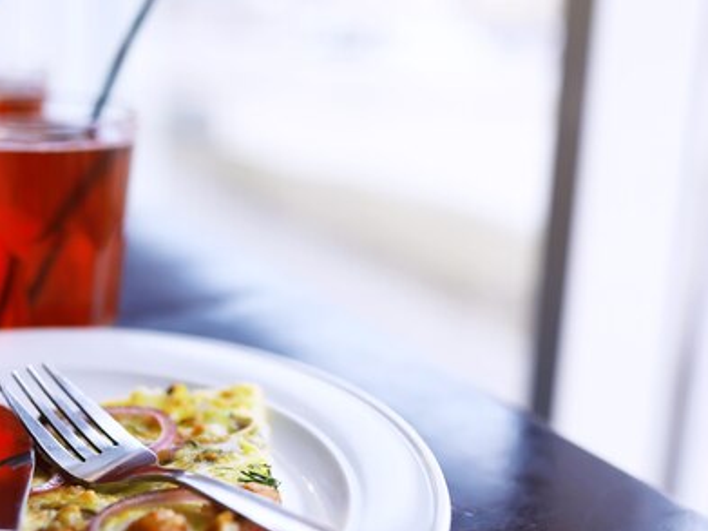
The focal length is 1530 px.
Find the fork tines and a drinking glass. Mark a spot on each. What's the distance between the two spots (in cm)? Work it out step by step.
Fork tines: pixel (60, 415), depth ≈ 50.9 cm
Drinking glass: pixel (29, 216), depth ≈ 62.6 cm
Offset across the image ≈ 7.6 cm
Depth offset = 62.6 - 50.9 = 11.7 cm
Distance = sqrt(offset across the image^2 + depth offset^2) = sqrt(7.6^2 + 11.7^2) = 14.0 cm
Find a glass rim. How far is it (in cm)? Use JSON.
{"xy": [31, 131], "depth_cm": 61.8}
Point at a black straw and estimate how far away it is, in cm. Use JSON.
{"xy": [142, 17], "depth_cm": 60.3}
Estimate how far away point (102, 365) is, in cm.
57.0
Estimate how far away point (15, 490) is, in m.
0.465
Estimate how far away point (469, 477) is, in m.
0.535
